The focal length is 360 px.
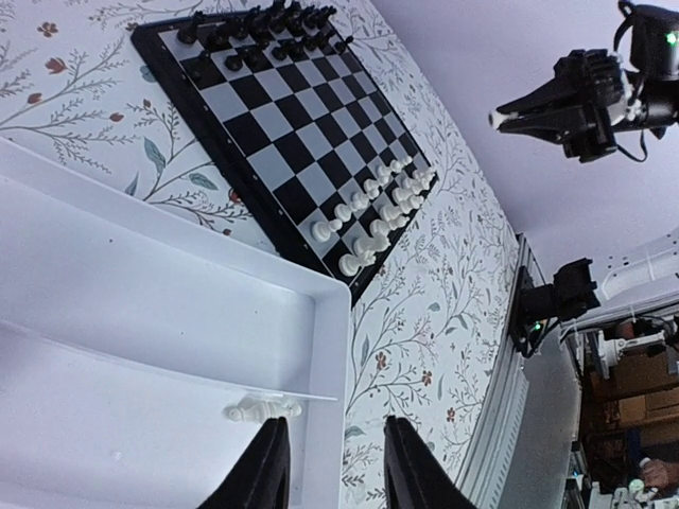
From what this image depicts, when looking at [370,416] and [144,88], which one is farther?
[370,416]

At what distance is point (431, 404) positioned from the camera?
0.34m

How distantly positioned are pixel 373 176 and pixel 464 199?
10.03 inches

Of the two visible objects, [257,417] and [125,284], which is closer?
[125,284]

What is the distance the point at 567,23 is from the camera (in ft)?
1.57

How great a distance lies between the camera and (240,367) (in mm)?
216

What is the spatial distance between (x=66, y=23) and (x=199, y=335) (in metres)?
0.26

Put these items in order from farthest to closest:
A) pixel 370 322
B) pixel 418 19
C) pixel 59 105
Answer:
pixel 418 19
pixel 370 322
pixel 59 105

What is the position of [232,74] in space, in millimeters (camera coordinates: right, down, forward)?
(-85, -143, 266)

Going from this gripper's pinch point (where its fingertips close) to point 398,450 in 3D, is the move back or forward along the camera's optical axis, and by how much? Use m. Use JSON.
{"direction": "back", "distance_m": 0.017}

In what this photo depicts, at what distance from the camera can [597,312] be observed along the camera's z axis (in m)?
0.74

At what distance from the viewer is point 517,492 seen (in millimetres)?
421

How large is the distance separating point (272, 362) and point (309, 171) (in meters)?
0.15

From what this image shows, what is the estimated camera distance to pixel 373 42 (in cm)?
52.1

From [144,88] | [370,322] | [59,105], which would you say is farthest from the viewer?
[370,322]

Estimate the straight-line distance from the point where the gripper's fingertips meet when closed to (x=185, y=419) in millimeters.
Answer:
131

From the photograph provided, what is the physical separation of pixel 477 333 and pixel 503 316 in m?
0.11

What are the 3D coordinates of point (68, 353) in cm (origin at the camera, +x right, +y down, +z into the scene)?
(-13.9, 5.4, 14.7)

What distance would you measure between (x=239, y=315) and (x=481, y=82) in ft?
2.08

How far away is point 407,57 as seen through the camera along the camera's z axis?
1.976 feet

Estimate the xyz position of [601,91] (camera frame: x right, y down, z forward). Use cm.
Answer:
(18.0, -10.7, 18.5)

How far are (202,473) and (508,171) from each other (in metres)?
0.74

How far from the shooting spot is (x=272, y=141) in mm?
275

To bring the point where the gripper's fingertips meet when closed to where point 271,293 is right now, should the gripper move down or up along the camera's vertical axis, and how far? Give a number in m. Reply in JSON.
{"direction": "up", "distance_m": 0.021}

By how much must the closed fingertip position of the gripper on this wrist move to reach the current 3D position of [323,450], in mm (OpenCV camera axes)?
(-9, 81, 121)

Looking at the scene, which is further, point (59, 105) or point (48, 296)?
point (59, 105)

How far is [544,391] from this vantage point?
59.4 cm
